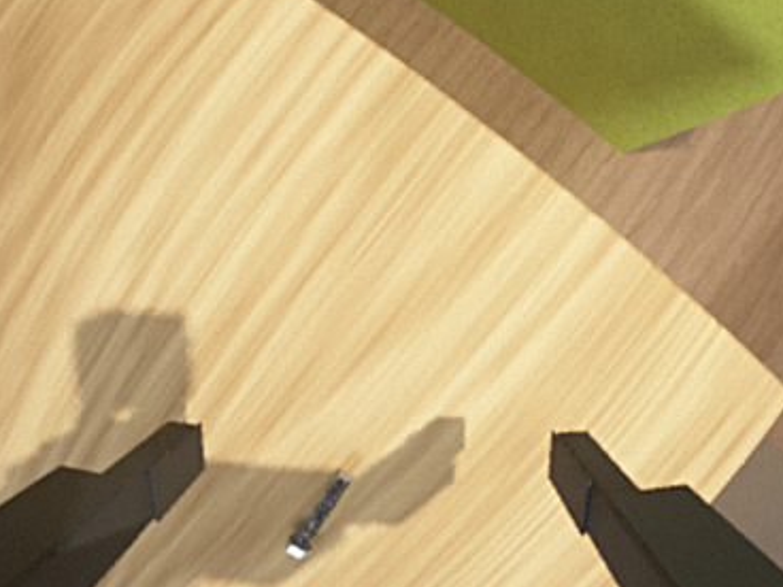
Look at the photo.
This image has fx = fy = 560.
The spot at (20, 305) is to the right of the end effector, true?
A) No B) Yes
A
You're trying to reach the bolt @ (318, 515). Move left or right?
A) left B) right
A
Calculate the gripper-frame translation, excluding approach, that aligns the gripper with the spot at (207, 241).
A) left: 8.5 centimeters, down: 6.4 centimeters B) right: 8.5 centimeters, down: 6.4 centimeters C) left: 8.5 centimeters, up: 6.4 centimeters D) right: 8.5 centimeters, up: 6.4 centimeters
C
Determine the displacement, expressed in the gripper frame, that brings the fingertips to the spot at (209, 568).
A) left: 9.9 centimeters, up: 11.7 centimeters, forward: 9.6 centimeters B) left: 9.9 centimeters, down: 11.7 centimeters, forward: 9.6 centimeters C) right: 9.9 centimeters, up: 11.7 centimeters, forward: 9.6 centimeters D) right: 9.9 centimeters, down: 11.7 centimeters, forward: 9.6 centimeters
B
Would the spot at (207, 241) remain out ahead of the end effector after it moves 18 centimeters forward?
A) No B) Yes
A
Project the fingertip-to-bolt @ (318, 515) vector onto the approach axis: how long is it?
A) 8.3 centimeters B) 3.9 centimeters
A
